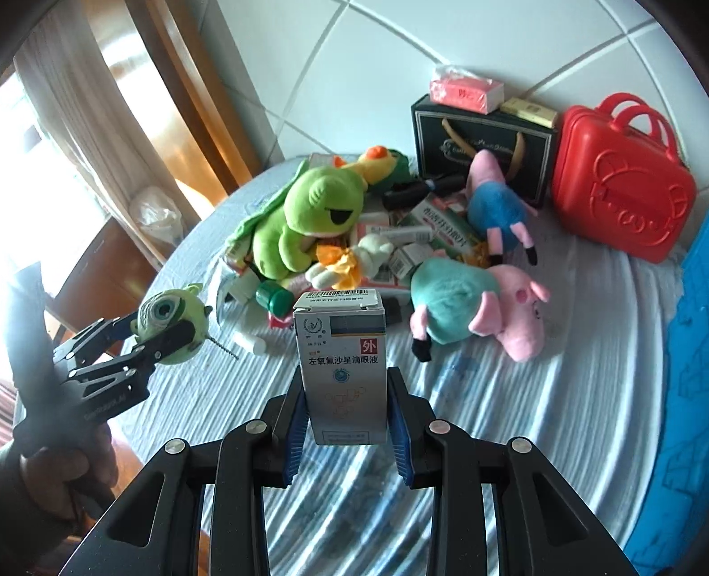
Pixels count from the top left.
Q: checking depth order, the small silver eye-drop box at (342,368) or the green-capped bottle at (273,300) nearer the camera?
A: the small silver eye-drop box
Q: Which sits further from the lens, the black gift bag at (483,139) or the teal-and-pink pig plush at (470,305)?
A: the black gift bag
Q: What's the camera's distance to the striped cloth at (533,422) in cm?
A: 25.8cm
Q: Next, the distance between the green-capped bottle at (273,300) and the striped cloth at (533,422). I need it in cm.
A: 37.8cm
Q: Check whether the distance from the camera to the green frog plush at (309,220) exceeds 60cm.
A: no
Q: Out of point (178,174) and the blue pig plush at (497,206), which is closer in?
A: the blue pig plush at (497,206)
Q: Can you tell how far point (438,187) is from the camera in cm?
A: 42.1cm
